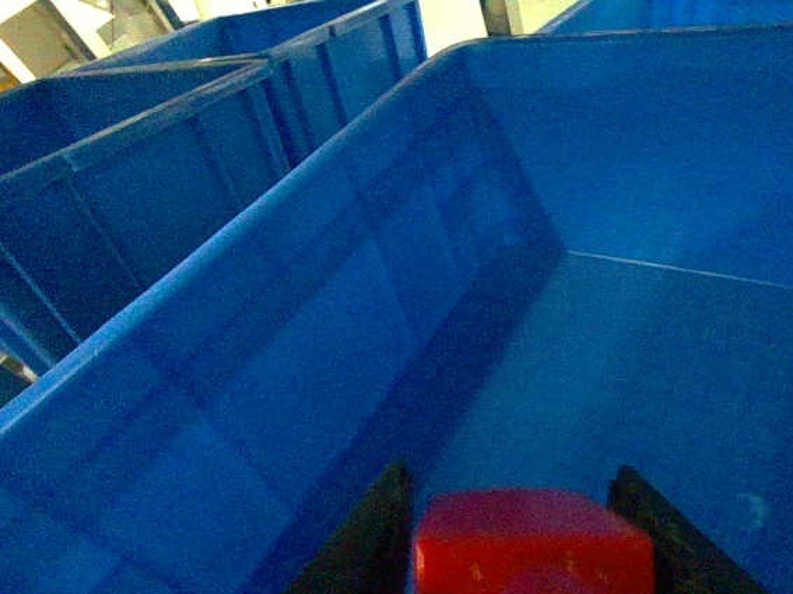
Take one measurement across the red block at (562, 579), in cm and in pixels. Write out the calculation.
Real span ~ 3.2 cm
Endpoints: (414, 579), (653, 579)
Apparent span = 653 - 414 = 239 px
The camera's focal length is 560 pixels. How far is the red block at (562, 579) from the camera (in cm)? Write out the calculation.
Distance from the camera = focal length * real span / apparent span = 560 * 3.2 / 239 = 7.5 cm
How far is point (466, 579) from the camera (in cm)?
7.5
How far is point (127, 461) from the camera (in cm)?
23.3
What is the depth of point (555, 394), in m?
0.359
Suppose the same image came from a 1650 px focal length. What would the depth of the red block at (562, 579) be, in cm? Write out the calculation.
Distance from the camera = focal length * real span / apparent span = 1650 * 3.2 / 239 = 22.1 cm
